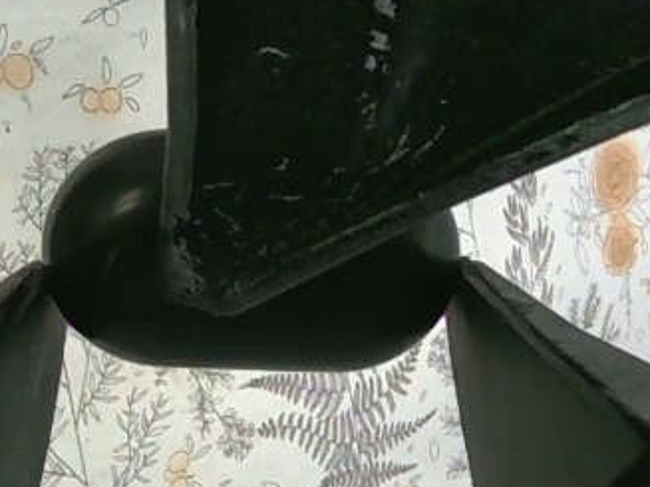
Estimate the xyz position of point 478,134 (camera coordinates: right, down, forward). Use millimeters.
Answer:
(17, -13, 100)

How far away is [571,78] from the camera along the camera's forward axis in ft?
0.304

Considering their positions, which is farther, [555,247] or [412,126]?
[555,247]

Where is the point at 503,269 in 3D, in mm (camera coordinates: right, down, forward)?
(90, 13, 449)

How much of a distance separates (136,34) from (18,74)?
1.92 inches

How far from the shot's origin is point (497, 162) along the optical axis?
0.101 m

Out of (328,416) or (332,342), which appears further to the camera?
(328,416)

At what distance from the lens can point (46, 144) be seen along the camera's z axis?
309mm

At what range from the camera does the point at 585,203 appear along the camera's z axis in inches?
18.83

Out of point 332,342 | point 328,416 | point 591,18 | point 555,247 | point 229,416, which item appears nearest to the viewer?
point 591,18

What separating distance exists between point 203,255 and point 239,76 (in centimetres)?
3.0

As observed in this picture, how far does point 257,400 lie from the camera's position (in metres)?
0.375

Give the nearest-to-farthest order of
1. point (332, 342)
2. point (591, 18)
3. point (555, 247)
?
1. point (591, 18)
2. point (332, 342)
3. point (555, 247)

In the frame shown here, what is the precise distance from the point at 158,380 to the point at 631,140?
0.993ft

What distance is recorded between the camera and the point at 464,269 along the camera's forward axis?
0.140 meters

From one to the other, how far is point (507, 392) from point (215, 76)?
0.178 feet

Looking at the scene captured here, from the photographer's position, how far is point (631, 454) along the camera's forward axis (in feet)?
0.252

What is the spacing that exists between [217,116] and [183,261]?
0.088 ft

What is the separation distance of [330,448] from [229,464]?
0.171ft

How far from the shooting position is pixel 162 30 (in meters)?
0.330

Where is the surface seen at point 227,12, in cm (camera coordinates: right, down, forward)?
(-1.1, -2.6, 9.4)

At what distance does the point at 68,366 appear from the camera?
1.067 ft

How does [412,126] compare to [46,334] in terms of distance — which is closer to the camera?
[412,126]
